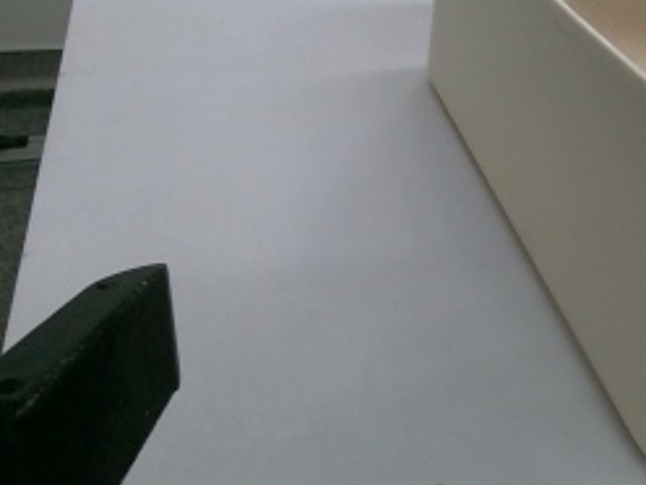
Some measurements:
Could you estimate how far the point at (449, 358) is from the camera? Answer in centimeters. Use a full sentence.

The depth of the point at (449, 358) is 18.2 centimeters.

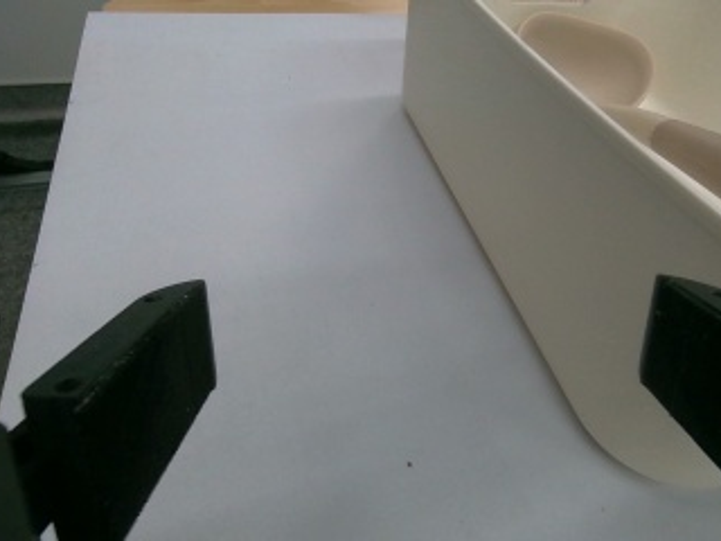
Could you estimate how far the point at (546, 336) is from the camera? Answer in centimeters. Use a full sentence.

The depth of the point at (546, 336) is 17.5 centimeters.

